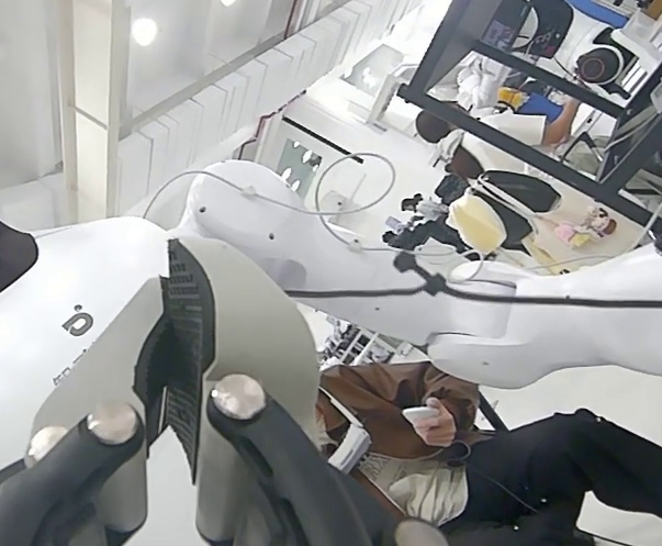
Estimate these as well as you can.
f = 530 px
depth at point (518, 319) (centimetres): 51.0
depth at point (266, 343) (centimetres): 9.4
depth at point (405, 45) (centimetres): 596.0
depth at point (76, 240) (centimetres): 37.5
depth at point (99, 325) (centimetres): 31.8
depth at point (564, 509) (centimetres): 105.1
